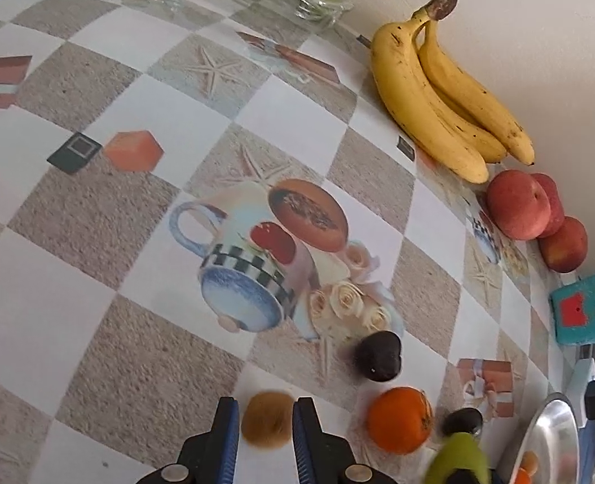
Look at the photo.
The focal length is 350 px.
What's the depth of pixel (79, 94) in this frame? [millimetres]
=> 161 millimetres
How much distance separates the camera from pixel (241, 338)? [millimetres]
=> 154 millimetres
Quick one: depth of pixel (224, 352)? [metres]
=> 0.147 metres
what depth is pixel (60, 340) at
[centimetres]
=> 11.4 centimetres
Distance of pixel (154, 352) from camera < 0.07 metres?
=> no
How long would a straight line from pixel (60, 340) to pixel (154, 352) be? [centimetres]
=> 4.2 centimetres
